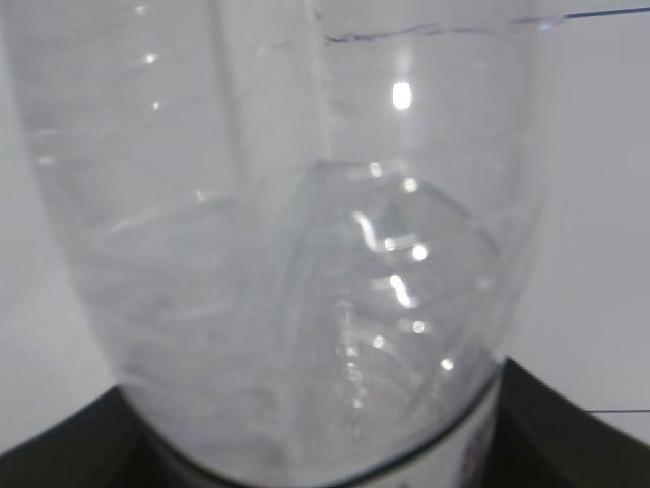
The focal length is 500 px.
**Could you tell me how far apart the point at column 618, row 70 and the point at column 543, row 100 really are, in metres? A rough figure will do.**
Somewhere around 0.05 m.

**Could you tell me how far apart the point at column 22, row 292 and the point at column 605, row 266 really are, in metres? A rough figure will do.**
Somewhere around 0.38 m.

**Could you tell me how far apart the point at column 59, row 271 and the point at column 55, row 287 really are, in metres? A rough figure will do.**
Somewhere around 0.01 m.

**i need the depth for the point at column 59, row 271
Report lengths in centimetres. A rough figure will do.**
Estimated at 37 cm.

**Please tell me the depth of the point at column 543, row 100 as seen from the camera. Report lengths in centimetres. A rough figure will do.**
I'd estimate 36 cm.

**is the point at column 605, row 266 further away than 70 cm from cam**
No

